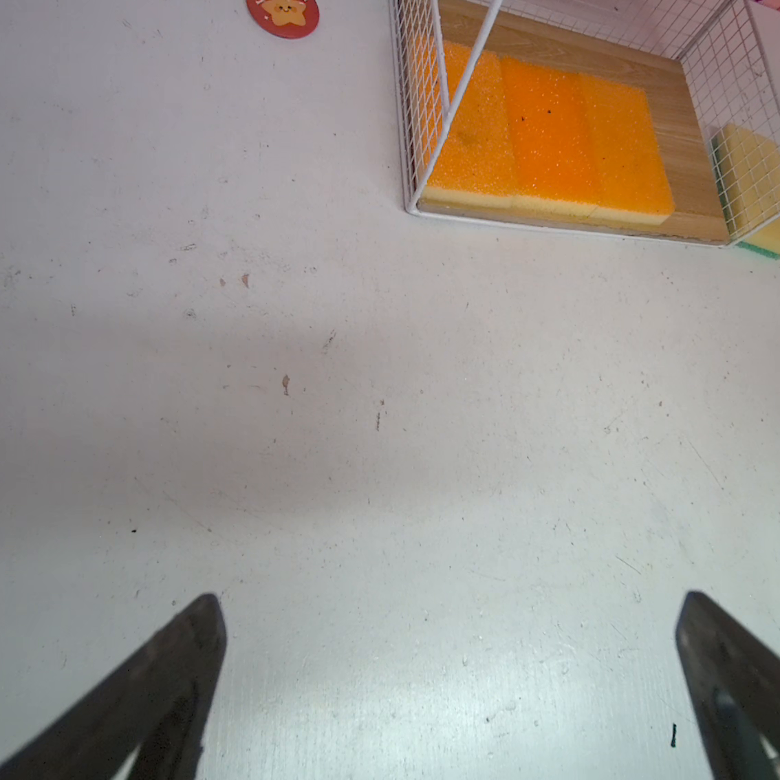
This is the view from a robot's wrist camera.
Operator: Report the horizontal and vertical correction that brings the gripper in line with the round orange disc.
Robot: Move the gripper 4.5 in to the left and 6.0 in up.
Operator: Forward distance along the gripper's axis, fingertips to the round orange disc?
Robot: That'd be 13.6 in.
